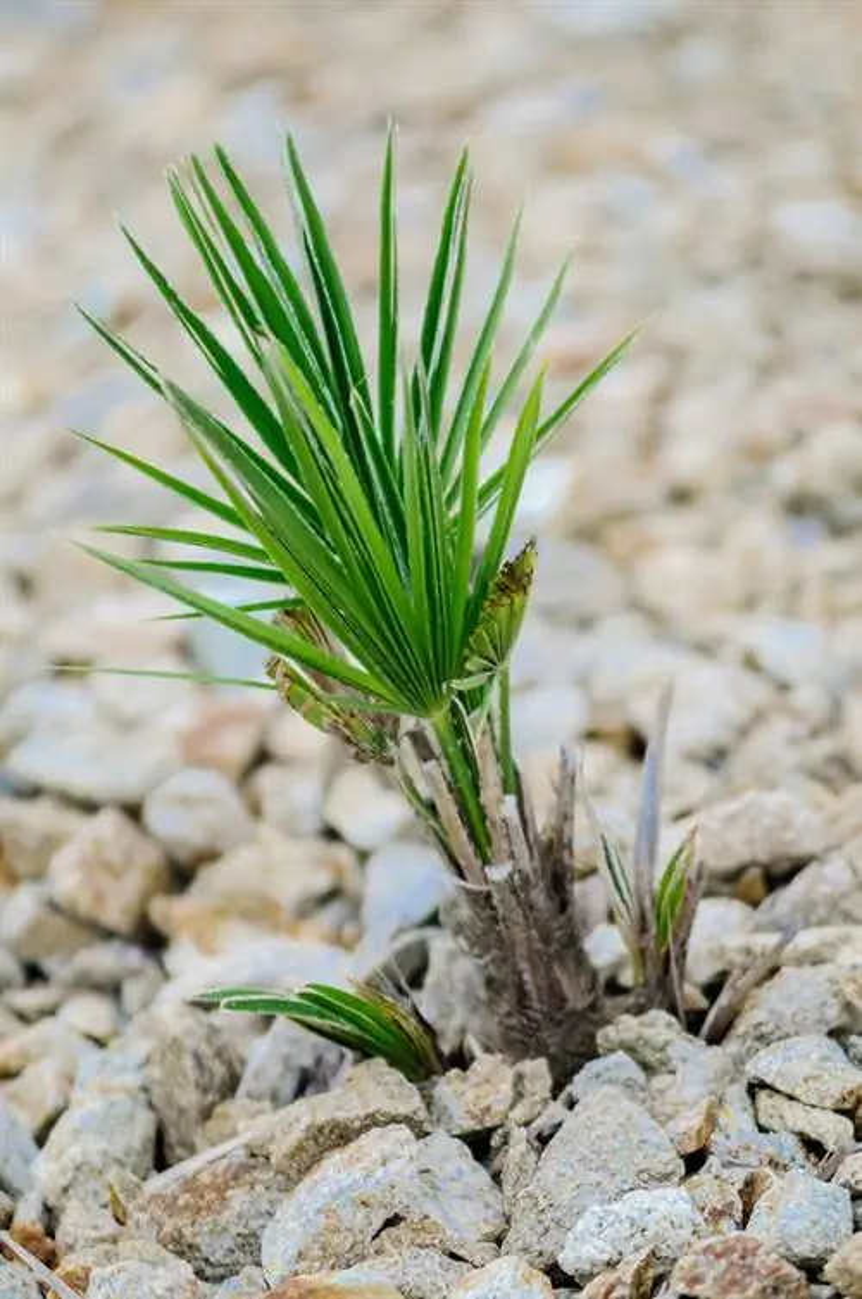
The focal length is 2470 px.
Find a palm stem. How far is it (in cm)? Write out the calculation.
Position in the image: (462, 778)
Edges: (440, 709), (488, 861)
Apparent size = sqrt((488 - 440)**2 + (861 - 709)**2) = 159 px
Real size ~ 6.9 cm
Depth = focal length * real size / apparent size = 2470 * 6.9 / 159 = 107.2 cm
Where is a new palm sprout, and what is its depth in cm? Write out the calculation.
Position in the image: (381, 549)
Edges: (223, 156), (561, 1066)
Apparent size = sqrt((561 - 223)**2 + (1066 - 156)**2) = 971 px
Real size ~ 40.7 cm
Depth = focal length * real size / apparent size = 2470 * 40.7 / 971 = 103.5 cm
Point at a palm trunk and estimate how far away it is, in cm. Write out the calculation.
Position in the image: (516, 903)
Edges: (447, 730), (564, 1079)
Apparent size = sqrt((564 - 447)**2 + (1079 - 730)**2) = 368 px
Real size ~ 16.4 cm
Depth = focal length * real size / apparent size = 2470 * 16.4 / 368 = 110.1 cm
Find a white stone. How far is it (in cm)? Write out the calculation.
Position in the image: (109, 873)
Edges: (107, 808), (111, 932)
Apparent size = sqrt((111 - 107)**2 + (932 - 808)**2) = 124 px
Real size ~ 6.8 cm
Depth = focal length * real size / apparent size = 2470 * 6.8 / 124 = 135.5 cm
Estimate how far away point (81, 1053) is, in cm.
123.7
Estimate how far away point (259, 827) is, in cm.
141.5
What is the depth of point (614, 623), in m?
1.545
